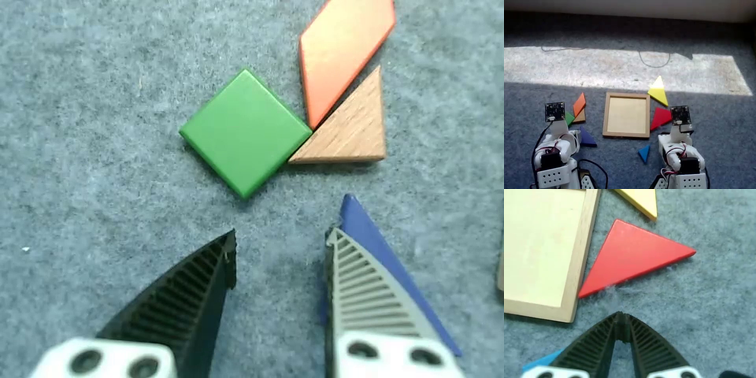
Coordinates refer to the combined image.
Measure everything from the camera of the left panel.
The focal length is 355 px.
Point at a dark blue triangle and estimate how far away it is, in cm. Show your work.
Position in the image: (370, 237)
Edges: (342, 205), (457, 355)
Size in the image = √((457 − 342)² + (355 − 205)²) = 189 px
Actual size ≈ 6.4 cm
Depth = focal length × actual size ÷ size in the image = 355 × 6.4 ÷ 189 = 12.0 cm
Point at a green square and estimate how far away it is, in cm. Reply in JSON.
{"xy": [245, 131], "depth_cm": 12.8}
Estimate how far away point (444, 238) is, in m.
0.13
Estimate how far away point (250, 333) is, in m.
0.13
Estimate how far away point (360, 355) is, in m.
0.07
